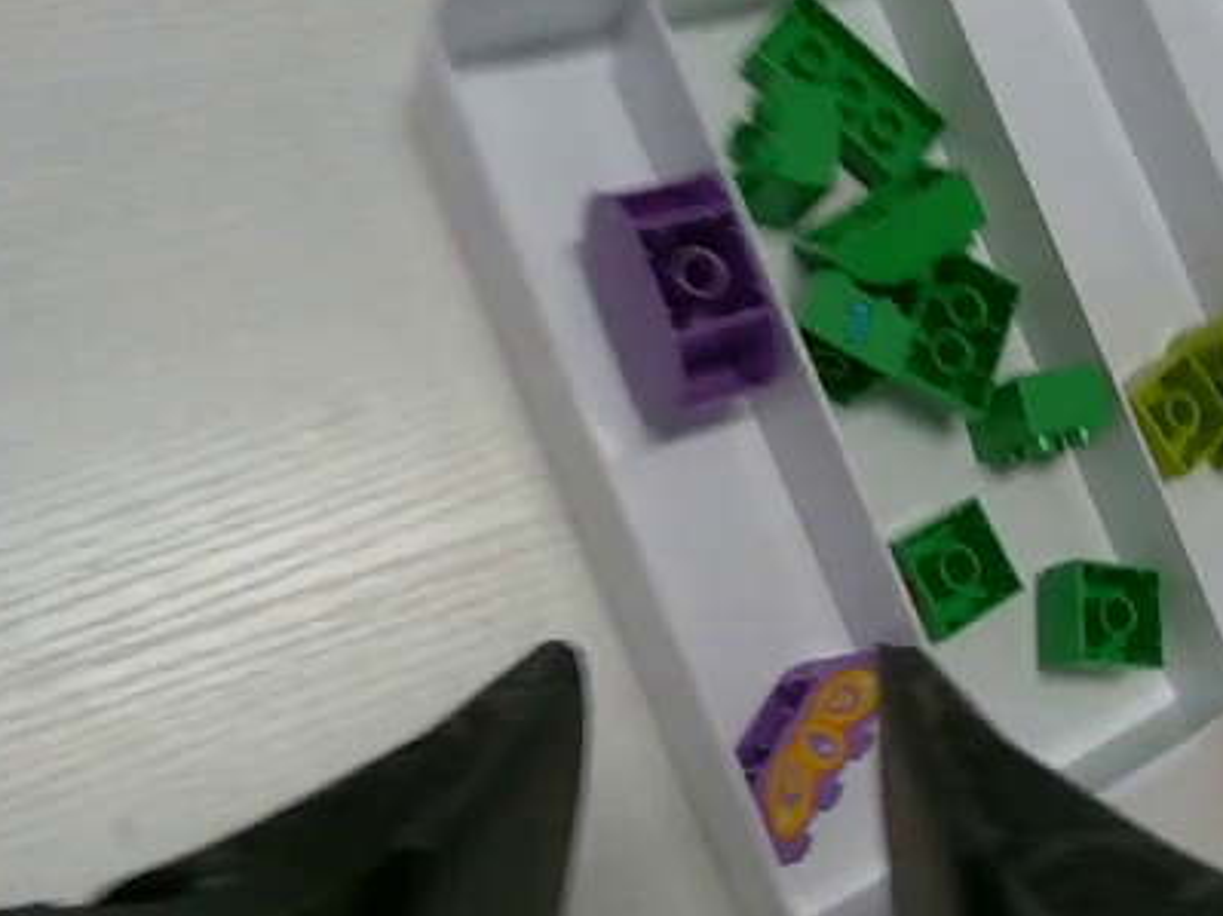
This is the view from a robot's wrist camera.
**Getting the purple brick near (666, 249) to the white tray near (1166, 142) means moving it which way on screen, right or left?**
Right

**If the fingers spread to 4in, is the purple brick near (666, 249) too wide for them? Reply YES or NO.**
NO

